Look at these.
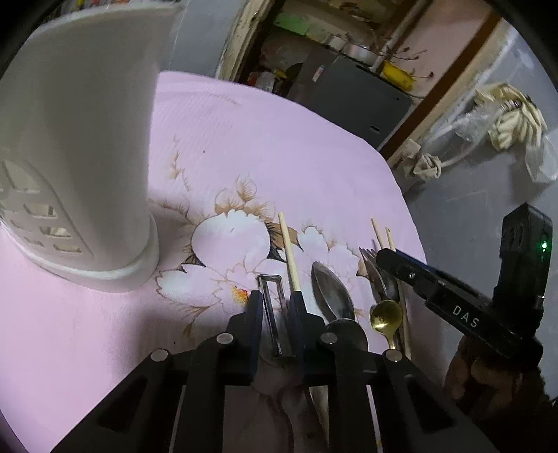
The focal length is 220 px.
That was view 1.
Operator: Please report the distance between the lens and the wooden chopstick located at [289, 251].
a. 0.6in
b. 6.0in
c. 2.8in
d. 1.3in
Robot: b
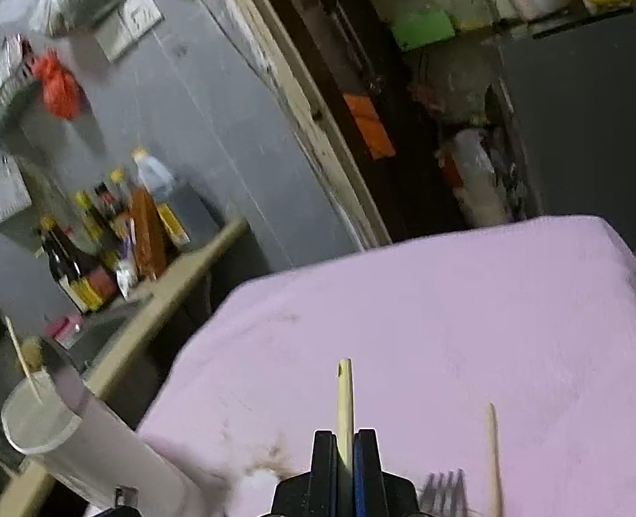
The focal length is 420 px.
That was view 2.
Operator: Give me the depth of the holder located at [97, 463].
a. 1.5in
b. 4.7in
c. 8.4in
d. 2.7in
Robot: c
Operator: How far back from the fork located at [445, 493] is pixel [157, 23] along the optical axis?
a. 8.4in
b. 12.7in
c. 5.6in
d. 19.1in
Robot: d
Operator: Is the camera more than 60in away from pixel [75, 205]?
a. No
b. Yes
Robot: a
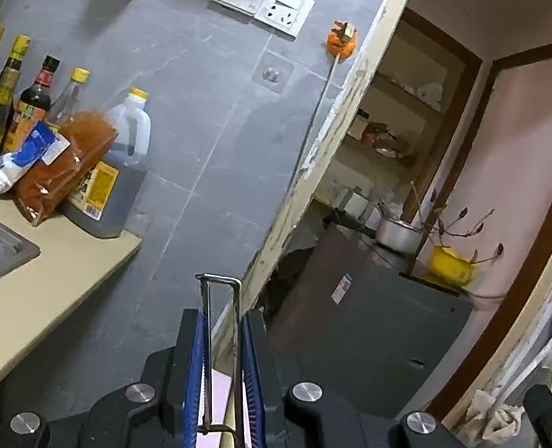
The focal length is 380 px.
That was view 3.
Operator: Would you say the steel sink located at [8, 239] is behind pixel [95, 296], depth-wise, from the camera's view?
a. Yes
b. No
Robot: b
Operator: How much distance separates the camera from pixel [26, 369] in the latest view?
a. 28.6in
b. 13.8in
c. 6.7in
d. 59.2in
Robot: a
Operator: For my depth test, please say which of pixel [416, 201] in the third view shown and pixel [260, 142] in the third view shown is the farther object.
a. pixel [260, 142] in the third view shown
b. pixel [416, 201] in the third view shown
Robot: b
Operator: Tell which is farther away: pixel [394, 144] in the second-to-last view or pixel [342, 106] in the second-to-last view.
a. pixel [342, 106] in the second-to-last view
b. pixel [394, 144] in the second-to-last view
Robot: b
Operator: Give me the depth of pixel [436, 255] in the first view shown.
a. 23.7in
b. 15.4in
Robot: a
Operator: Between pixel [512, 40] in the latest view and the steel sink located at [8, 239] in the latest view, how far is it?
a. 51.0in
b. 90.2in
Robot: b
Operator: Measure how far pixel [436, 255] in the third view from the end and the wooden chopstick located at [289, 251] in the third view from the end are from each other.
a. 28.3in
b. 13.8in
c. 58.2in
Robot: a
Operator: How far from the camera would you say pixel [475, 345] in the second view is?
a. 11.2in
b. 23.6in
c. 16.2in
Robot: a
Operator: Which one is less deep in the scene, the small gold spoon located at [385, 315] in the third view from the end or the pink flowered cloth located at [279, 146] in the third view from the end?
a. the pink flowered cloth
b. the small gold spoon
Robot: b
